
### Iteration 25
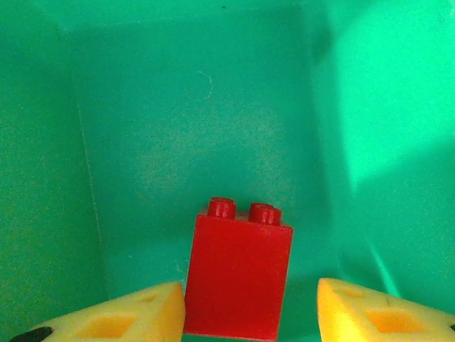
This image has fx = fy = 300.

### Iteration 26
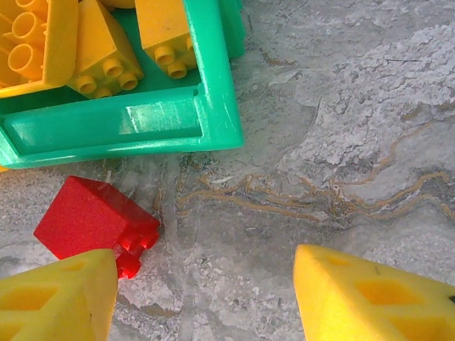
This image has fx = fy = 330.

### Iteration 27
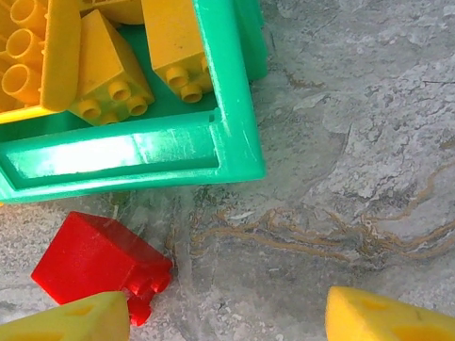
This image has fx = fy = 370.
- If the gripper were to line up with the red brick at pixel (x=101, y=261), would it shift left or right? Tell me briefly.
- Left, as far as I can tell.
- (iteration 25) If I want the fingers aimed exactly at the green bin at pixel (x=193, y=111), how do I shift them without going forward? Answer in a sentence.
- Move the gripper 1 inch to the left and 2 inches up.
